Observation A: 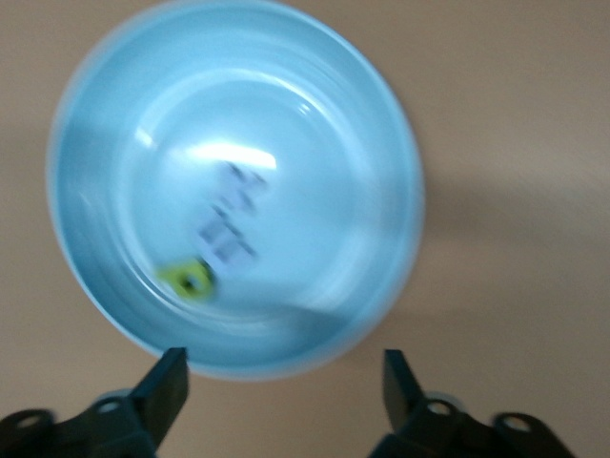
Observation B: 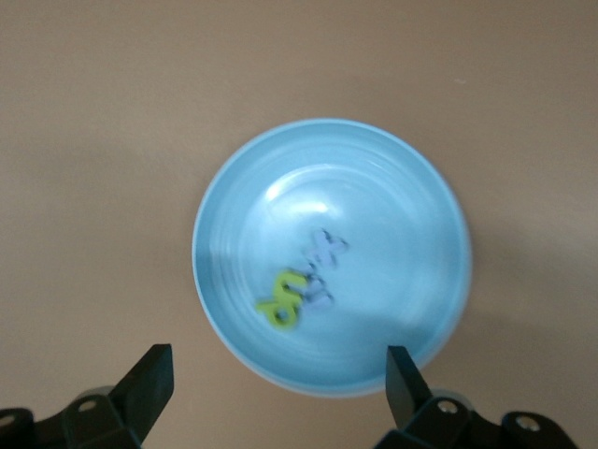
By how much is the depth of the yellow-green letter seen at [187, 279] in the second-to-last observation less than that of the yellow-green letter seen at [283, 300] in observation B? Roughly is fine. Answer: 6 centimeters
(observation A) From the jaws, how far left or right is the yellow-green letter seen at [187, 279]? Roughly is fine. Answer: 6 centimeters to the left
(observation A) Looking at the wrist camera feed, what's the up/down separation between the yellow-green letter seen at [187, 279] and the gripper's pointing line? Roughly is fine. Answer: 3 centimeters up
